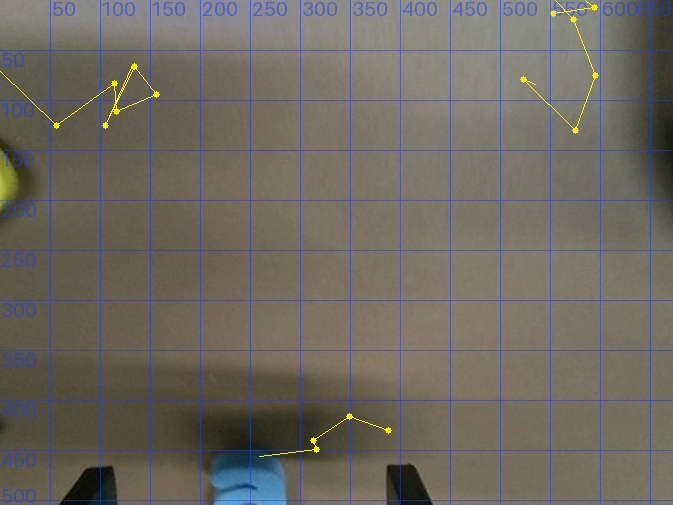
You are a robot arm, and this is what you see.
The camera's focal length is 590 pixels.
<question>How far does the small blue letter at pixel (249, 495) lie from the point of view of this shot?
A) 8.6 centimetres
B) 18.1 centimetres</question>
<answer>B</answer>
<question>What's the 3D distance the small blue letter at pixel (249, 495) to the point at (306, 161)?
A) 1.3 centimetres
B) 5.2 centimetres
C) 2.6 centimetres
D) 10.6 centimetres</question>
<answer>D</answer>
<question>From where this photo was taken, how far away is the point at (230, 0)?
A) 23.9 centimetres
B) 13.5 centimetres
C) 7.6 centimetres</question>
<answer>B</answer>
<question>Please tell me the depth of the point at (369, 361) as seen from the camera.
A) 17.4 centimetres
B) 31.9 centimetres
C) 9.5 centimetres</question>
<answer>A</answer>
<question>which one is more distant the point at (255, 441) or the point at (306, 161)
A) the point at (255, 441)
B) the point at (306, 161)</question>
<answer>A</answer>
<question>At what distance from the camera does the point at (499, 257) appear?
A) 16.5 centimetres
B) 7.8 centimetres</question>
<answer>A</answer>
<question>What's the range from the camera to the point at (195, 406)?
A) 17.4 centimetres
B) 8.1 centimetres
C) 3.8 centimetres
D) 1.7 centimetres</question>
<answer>A</answer>
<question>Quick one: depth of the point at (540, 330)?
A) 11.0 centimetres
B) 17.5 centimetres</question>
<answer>B</answer>
